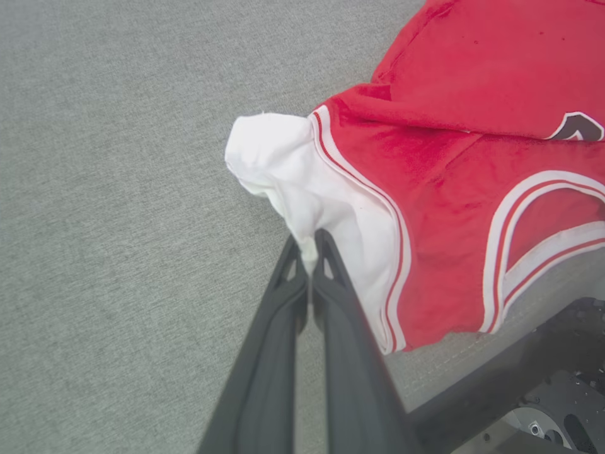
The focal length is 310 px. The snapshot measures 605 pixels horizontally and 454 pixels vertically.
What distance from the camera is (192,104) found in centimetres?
21.9

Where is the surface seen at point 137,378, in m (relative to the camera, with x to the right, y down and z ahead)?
(-0.091, 0.084, 0.175)

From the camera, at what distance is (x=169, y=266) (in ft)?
0.621

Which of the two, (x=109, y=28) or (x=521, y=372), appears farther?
(x=521, y=372)

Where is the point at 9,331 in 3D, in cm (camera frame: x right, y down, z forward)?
(-16.4, 5.9, 17.6)

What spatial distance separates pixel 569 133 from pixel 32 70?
405 mm

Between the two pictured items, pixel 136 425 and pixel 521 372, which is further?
pixel 521 372

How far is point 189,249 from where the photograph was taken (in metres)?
0.192

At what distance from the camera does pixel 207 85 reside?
0.224 m

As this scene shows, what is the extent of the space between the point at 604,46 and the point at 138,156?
383mm

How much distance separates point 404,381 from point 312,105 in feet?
0.647

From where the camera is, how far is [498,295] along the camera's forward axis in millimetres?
191

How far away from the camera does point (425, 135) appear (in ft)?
0.687

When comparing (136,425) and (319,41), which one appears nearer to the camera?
(136,425)

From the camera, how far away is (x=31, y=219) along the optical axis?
0.636 ft

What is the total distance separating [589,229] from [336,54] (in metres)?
0.235

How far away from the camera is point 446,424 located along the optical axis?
37.7cm
